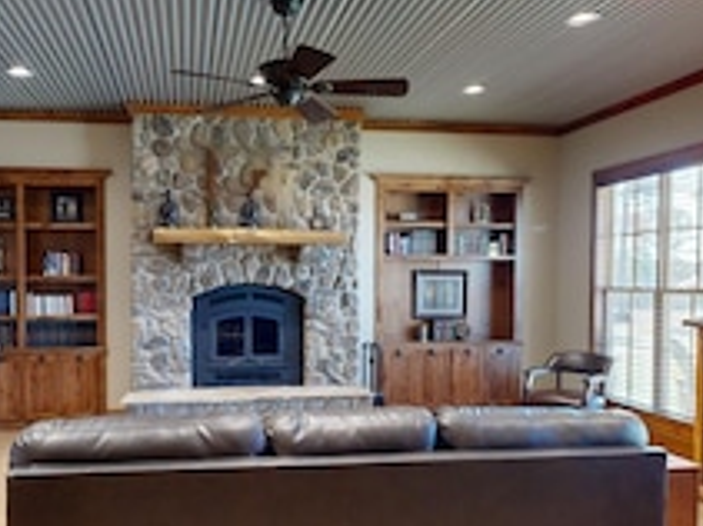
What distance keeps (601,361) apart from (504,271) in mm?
1998

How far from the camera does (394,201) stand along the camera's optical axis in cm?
779

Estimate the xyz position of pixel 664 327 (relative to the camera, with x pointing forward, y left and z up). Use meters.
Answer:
(6.49, -2.44, -0.54)

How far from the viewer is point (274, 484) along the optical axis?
2411mm

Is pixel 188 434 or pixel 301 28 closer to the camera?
pixel 188 434

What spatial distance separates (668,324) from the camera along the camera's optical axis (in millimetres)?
6462

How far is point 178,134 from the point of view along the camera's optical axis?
22.8 feet

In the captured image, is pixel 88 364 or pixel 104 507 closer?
pixel 104 507

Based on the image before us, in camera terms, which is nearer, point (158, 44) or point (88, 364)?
point (158, 44)

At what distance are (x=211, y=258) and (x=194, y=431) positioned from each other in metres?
4.69

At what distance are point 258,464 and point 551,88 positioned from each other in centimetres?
494

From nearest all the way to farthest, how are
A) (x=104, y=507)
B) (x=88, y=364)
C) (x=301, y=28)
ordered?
1. (x=104, y=507)
2. (x=301, y=28)
3. (x=88, y=364)

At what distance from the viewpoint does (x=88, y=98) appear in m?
6.53

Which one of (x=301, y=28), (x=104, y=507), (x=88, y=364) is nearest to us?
(x=104, y=507)

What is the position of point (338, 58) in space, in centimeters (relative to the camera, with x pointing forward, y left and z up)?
(547, 14, 140)

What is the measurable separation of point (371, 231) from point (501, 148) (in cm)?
158

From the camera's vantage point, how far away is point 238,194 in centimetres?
712

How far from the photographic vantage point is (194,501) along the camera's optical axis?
235 cm

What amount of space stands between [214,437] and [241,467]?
0.47 ft

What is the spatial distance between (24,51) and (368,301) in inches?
151

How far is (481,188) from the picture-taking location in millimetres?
7868

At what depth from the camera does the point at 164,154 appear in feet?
22.8

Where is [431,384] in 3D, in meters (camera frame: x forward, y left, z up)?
(7.64, -0.72, -1.20)
